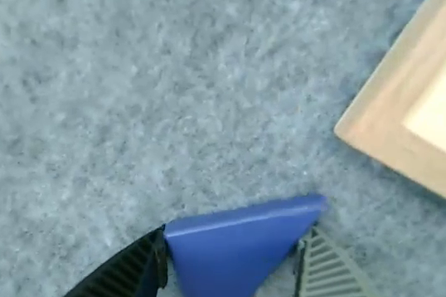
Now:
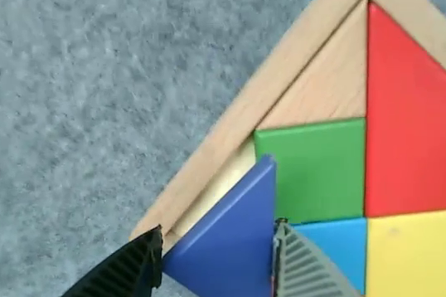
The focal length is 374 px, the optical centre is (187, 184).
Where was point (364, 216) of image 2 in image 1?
out of view
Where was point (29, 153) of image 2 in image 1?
[179, 34]
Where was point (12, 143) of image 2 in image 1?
[154, 19]
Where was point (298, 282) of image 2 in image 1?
on the gripper
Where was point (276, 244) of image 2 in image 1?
on the gripper
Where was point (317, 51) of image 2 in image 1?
out of view
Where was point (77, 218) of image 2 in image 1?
[250, 127]
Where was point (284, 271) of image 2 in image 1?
on the gripper
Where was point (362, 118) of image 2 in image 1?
out of view
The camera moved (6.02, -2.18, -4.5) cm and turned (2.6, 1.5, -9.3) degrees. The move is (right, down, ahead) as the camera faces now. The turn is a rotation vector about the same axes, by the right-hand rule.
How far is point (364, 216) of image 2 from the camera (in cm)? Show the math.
In image 1: out of view, so can't triangulate
Estimated depth: about 13.2 cm
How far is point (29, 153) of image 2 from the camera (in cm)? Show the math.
In image 1: (179, 34)
Lens distortion: small
With the camera's turn undone = (179, 34) rotated by (-2.6, -1.5, 9.3) degrees = (192, 53)
Shift in x = 192 - 29 = 163 px
Pixels from centre = 192 - 187 = 5 px
Depth = (focal length * move right - pixels from centre * move ahead) / shift = (374 * 6.02 - 5 * (-4.5)) / 163 = (2251.48 - (-22.5)) / 163 = 2273.98 / 163 = 14.0 cm
